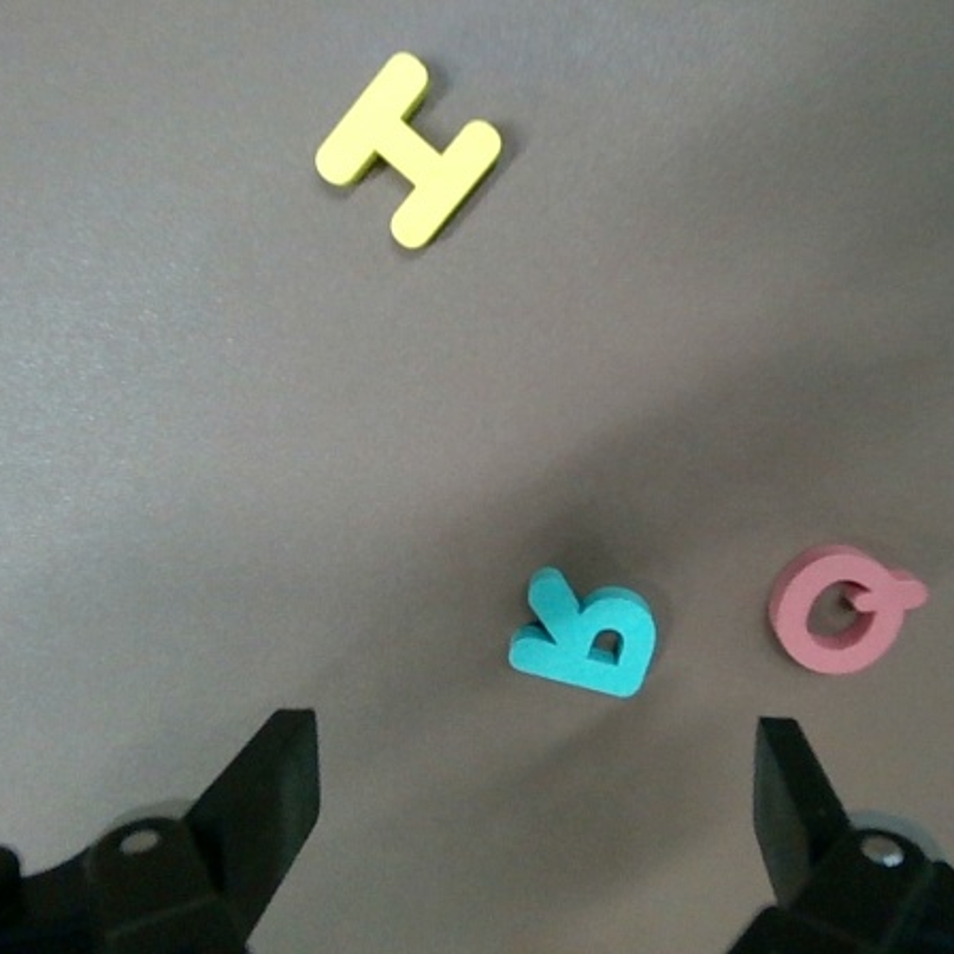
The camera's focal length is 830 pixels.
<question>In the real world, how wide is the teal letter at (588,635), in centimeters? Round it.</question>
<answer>3cm, roughly.</answer>
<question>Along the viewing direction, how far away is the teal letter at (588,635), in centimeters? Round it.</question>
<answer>Roughly 20cm.</answer>
